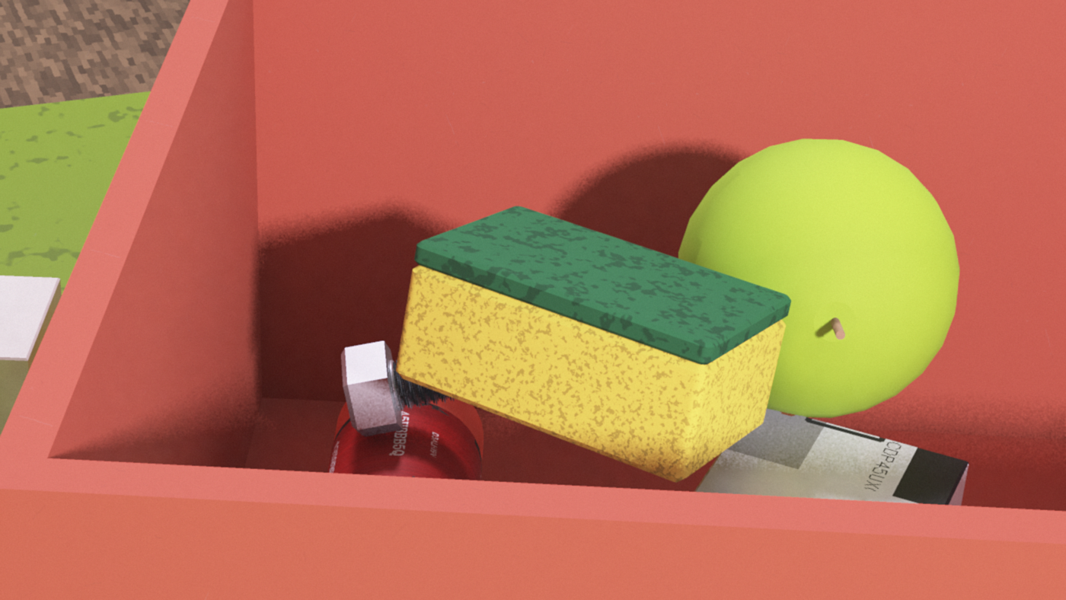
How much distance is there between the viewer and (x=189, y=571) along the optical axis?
40.1 centimetres

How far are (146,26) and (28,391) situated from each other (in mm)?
2414

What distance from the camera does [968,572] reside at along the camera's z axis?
396 mm

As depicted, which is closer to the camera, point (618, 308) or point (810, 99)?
point (618, 308)

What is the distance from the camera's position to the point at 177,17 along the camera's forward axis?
280.0cm

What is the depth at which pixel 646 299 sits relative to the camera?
530 millimetres

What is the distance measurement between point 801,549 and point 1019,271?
0.32 meters

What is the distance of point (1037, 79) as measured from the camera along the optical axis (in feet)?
2.16

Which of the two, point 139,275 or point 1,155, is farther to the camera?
point 1,155

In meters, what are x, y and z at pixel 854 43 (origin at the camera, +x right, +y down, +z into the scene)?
(0.101, -0.080, 0.654)

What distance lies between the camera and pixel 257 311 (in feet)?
2.30

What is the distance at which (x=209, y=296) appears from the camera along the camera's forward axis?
1.947ft

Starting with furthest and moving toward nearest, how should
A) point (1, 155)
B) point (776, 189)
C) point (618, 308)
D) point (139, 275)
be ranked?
point (1, 155) → point (776, 189) → point (618, 308) → point (139, 275)

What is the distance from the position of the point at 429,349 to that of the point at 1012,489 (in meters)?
0.25

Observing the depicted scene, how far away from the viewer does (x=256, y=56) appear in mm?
661

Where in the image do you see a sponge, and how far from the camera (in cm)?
(592,339), 52.2 cm

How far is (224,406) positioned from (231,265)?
0.04 metres

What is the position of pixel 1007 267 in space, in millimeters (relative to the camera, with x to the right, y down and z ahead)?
(157, -11, 693)
